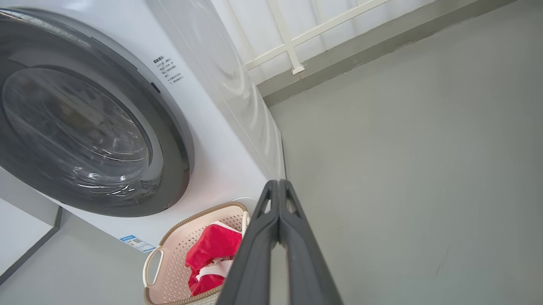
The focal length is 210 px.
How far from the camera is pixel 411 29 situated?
962 millimetres

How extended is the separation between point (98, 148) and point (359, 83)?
97.8cm

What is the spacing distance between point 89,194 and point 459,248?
2.653ft

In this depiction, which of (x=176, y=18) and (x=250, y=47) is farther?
(x=250, y=47)

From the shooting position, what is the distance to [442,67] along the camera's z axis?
73.1 cm

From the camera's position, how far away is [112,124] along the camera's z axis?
0.454m

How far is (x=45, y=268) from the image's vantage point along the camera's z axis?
1092mm

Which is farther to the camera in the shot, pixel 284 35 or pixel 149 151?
pixel 284 35

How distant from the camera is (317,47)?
1187 millimetres

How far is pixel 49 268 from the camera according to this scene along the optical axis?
1.057m

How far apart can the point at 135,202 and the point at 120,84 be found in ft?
1.049

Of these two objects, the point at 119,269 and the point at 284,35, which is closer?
the point at 119,269

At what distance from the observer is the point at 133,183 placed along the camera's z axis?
0.508 meters

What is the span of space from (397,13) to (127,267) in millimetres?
1720

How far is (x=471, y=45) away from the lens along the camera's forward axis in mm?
742

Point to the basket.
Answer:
[152, 258]

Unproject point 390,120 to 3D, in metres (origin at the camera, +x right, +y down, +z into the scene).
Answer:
(0.389, -0.101, 0.667)

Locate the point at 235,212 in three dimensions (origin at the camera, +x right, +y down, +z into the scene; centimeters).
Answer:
(-9.2, 15.8, 54.4)
